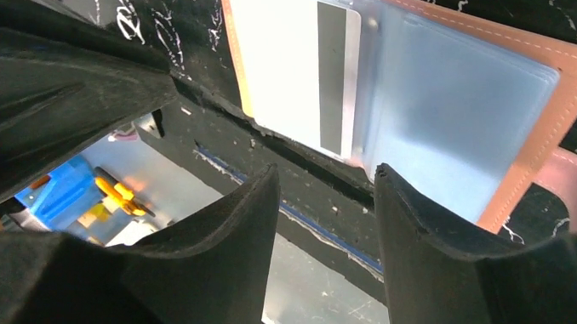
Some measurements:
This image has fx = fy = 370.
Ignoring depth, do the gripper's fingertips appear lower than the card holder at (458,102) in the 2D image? yes
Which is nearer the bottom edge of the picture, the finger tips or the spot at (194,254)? the spot at (194,254)
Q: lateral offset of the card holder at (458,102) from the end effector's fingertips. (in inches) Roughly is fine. 2 inches right
